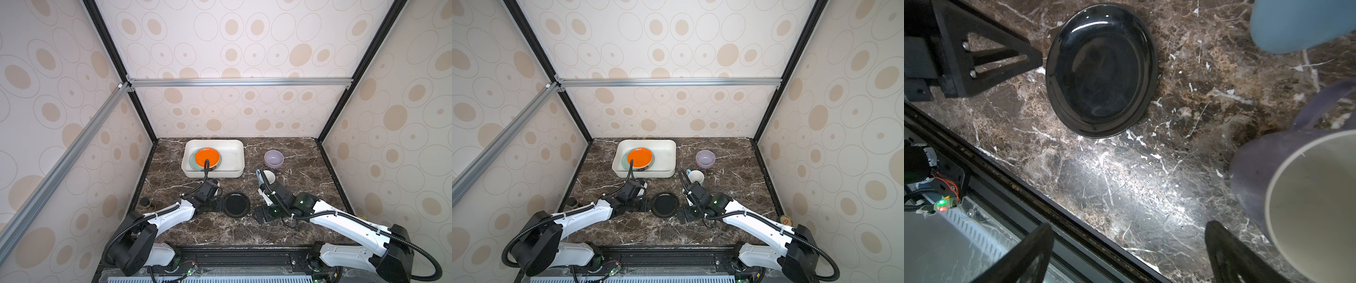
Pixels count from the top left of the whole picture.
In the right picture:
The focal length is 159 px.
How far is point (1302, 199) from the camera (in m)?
0.162
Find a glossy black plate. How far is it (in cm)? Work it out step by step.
Pixel: (1101, 70)
Endpoints: (1045, 70), (1158, 70)
Size in pixels = 1158 - 1045 = 113 px
True size ≈ 14.9 cm
Distance = focal length × true size / size in pixels = 159 × 14.9 / 113 = 21.0 cm
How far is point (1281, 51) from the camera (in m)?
0.147
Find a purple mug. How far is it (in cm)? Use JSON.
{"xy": [1295, 183], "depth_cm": 16.3}
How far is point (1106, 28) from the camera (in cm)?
19.8
